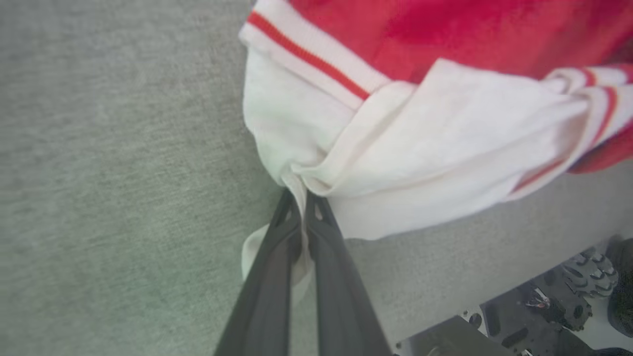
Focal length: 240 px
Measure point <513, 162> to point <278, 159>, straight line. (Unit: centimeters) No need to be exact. 10 cm
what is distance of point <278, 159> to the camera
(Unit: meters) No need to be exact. 0.09 m
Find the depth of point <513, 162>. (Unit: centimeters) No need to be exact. 10 cm
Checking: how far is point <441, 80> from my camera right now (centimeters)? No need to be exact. 9 cm
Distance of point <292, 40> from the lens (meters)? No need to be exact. 0.08 m
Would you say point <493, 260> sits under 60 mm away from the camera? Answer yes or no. No
